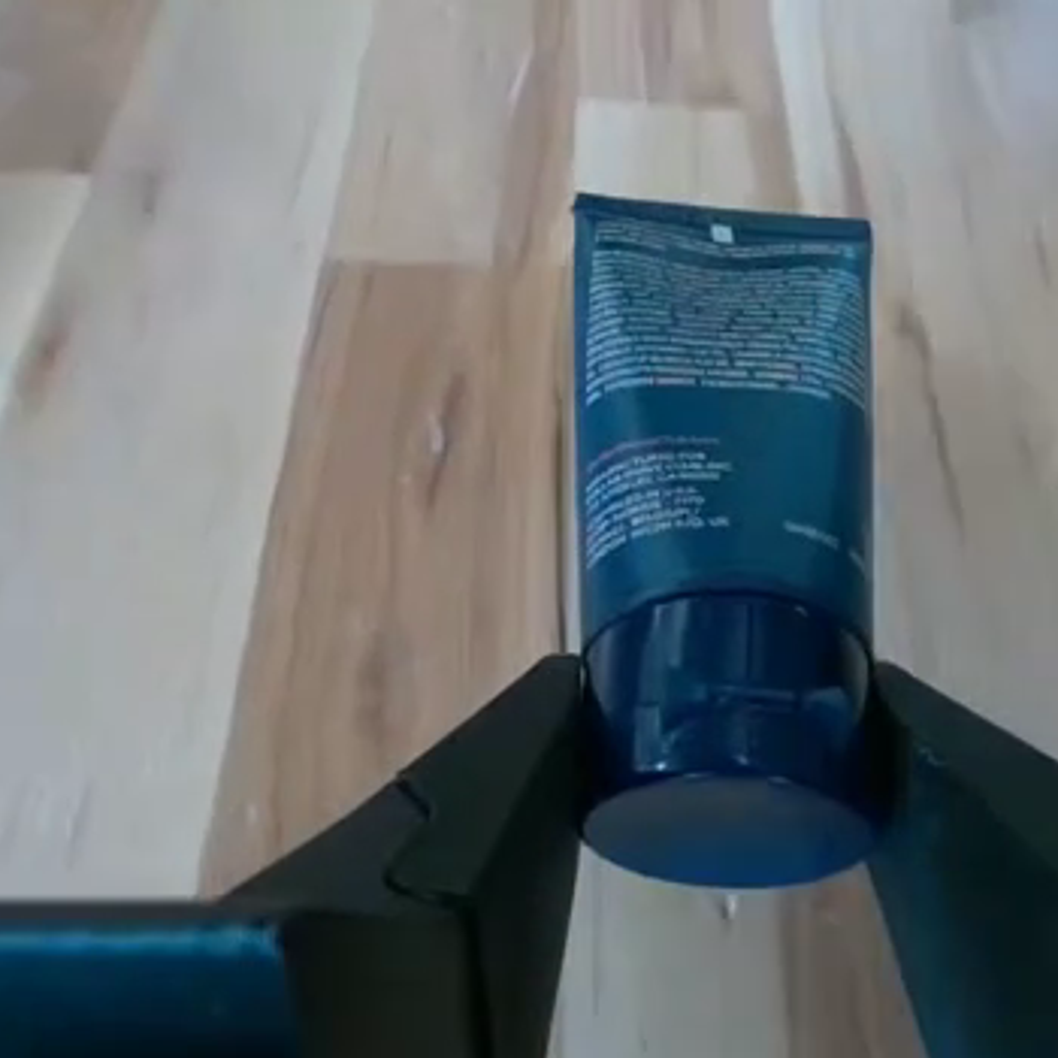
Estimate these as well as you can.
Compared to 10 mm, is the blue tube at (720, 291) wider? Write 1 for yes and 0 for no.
1

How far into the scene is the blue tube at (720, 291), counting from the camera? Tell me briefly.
129 mm or so.

